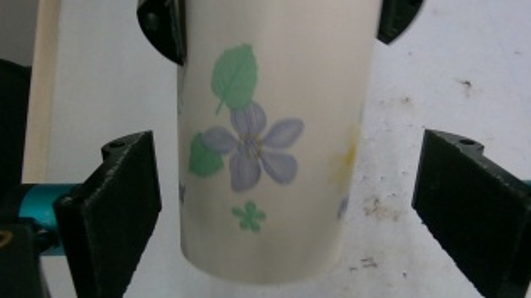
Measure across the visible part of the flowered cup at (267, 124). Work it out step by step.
Physical size ≈ 4.3 cm
Edge pixels: (179, 121), (358, 128)
Apparent size = √((358 - 179)² + (128 - 121)²) = 179 px
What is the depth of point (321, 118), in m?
0.080
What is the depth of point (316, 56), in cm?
7.4
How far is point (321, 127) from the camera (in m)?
0.081
